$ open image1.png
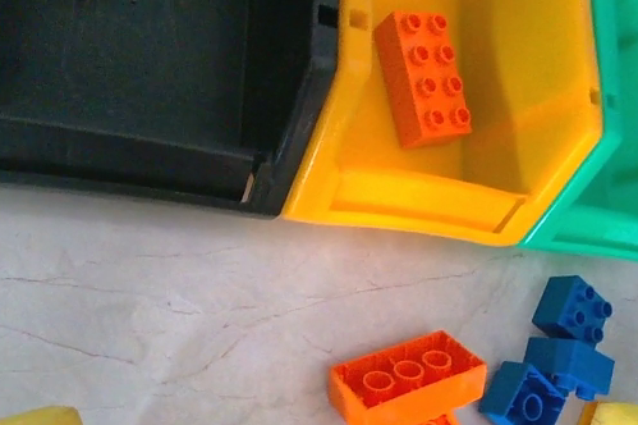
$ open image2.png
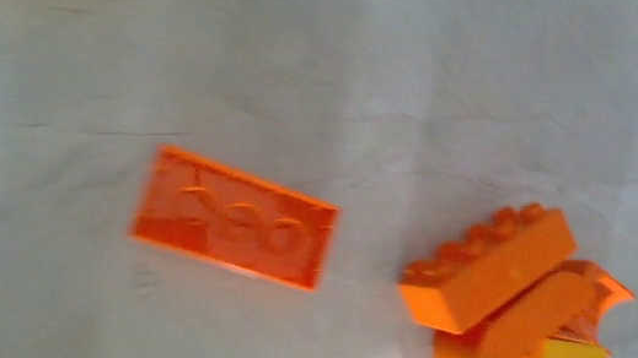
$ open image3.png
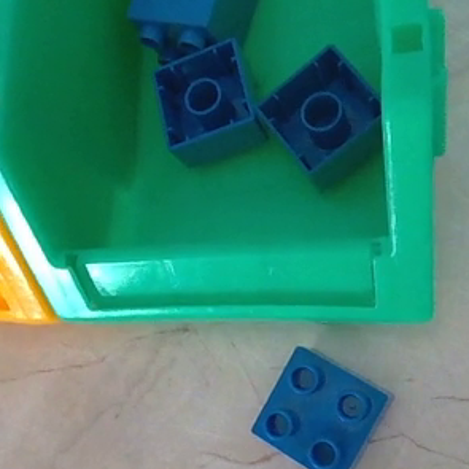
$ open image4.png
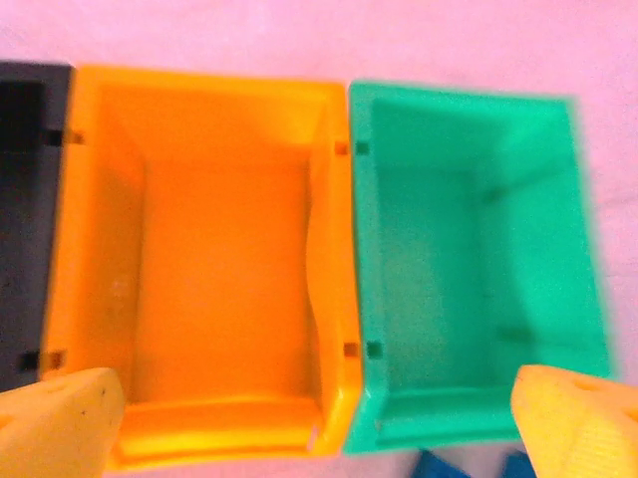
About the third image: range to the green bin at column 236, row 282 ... 18.4 cm
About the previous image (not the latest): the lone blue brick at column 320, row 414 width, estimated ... 3.2 cm
